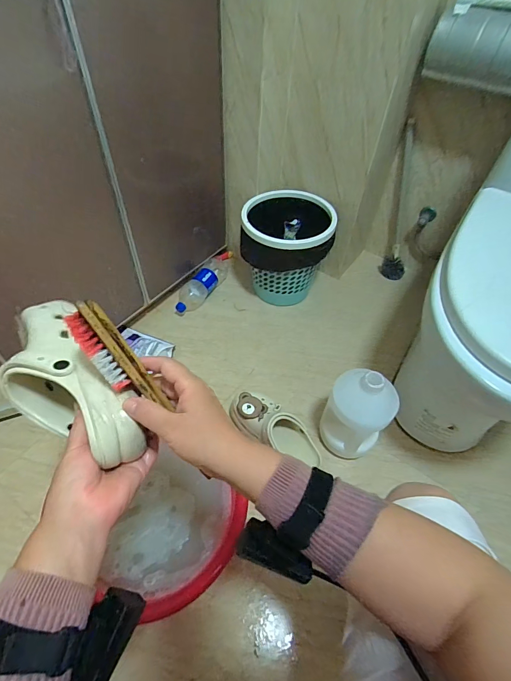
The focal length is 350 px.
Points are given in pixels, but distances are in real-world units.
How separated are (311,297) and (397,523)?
90.2 cm

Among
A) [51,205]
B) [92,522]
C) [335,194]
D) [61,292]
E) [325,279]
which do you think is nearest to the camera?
[92,522]

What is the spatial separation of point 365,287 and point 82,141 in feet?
2.915

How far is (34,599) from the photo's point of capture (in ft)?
0.838

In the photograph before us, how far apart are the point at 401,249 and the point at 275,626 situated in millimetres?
1099

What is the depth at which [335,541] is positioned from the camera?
0.917ft

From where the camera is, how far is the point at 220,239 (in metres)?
1.169

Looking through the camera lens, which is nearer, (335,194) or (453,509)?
(453,509)

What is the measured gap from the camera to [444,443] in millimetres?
810

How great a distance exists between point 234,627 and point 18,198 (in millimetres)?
879

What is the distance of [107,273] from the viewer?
2.763ft

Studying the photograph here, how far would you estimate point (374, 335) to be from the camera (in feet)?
3.463

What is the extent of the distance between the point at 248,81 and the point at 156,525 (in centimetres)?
100.8

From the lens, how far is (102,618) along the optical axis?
0.295 m

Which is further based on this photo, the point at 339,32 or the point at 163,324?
the point at 163,324

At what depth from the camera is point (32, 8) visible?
1.661 feet

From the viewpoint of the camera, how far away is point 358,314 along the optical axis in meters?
1.113

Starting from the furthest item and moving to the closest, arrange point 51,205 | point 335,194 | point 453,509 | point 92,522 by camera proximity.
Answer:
1. point 335,194
2. point 51,205
3. point 453,509
4. point 92,522

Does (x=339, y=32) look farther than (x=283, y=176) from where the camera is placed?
No

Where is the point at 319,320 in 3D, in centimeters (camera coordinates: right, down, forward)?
(20.0, -6.2, 108.1)

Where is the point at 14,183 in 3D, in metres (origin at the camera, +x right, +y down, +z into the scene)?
(-0.434, -0.283, 0.625)

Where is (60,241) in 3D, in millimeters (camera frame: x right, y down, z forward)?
(-414, -210, 737)

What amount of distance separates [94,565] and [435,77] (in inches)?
44.61
